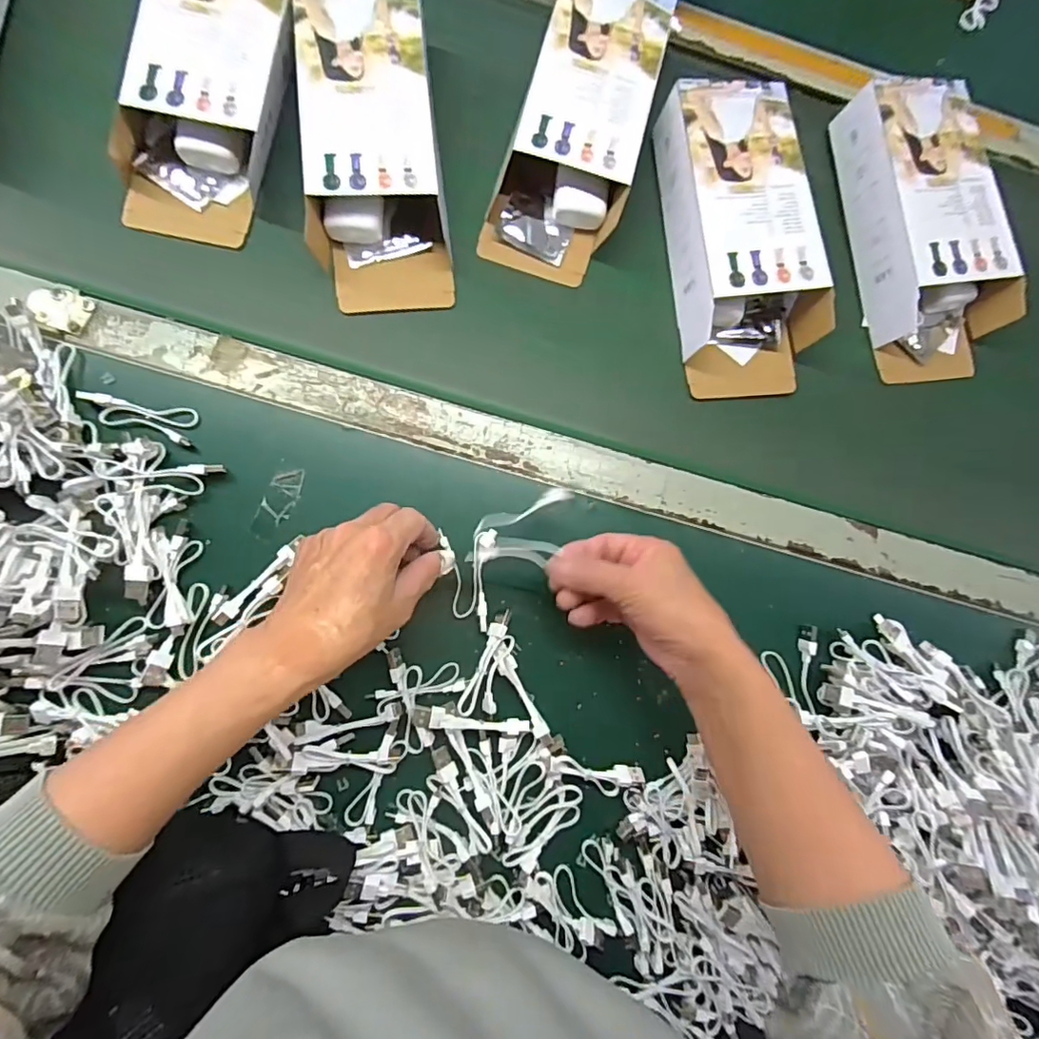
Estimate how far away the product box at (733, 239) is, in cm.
46.4
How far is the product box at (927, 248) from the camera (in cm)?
48.3
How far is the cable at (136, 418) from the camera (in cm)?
39.7
